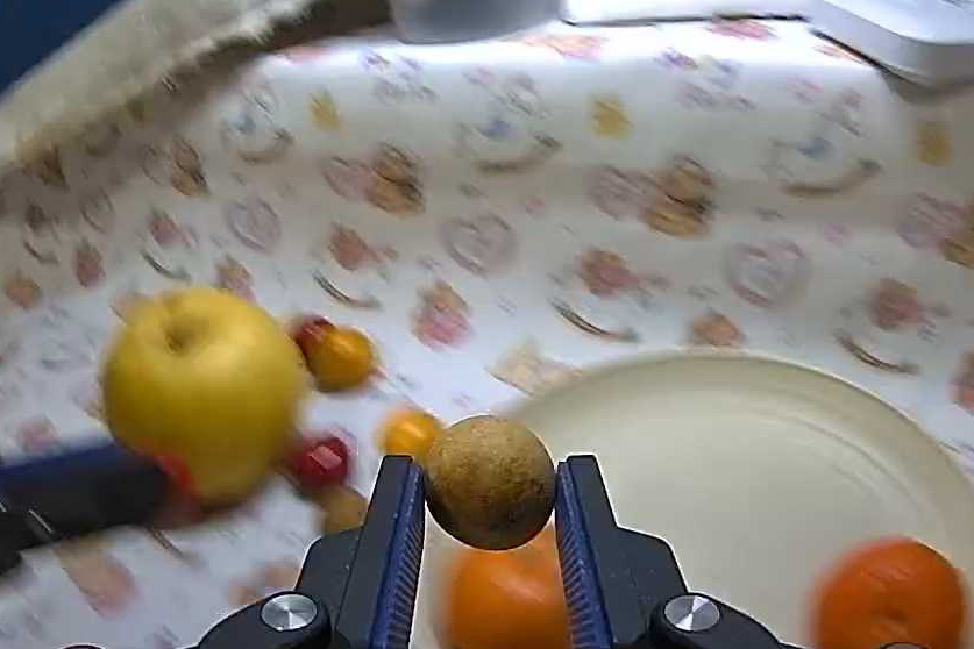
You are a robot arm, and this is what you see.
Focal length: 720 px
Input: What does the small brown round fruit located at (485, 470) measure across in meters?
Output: 0.021 m
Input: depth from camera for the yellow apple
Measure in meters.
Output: 0.248 m
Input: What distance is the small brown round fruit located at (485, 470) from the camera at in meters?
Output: 0.116 m
